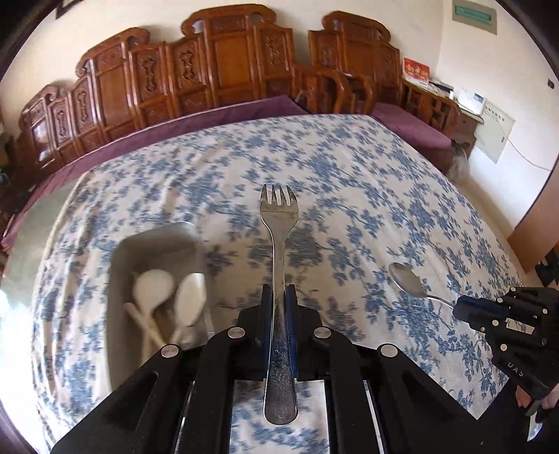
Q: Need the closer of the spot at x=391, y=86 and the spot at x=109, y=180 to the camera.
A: the spot at x=109, y=180
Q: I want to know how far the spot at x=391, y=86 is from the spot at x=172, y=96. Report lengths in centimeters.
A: 141.0 cm
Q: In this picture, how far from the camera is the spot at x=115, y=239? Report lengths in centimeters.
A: 29.0 cm
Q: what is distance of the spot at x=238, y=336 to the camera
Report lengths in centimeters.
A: 7.8 cm
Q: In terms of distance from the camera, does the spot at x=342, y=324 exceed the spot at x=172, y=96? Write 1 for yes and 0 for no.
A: 0
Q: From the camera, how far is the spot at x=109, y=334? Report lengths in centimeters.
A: 15.2 cm
